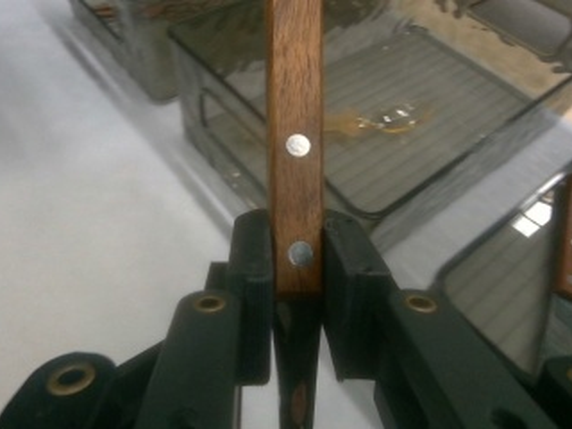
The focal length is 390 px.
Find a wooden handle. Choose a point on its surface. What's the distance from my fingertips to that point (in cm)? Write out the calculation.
Where the fingertips would meet: pixel (289, 237), depth ~ 11.2 cm
Wooden handle: pixel (302, 192), depth ~ 8.5 cm
Ahead = object depth - fingertip depth = 8.5 - 11.2 = -2.7 cm
Right of the fingertips ~ 0.1 cm
Down from the fingertips ~ -1.1 cm
Distance = sqrt(ahead**2 + right**2 + down**2) = sqrt((-2.7)**2 + 0.1**2 + (-1.1)**2) = 2.9 cm
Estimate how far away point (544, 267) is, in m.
0.226
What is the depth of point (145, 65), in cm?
25.7
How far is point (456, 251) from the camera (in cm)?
22.9
